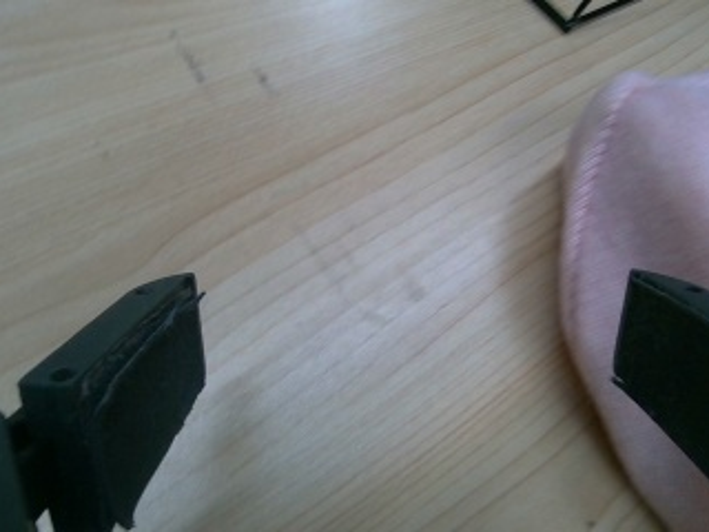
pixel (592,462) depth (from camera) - 0.14 metres
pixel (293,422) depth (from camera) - 0.13 metres
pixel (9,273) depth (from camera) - 0.14 metres
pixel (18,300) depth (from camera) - 0.14 metres
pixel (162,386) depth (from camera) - 0.08 metres
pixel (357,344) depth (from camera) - 0.15 metres
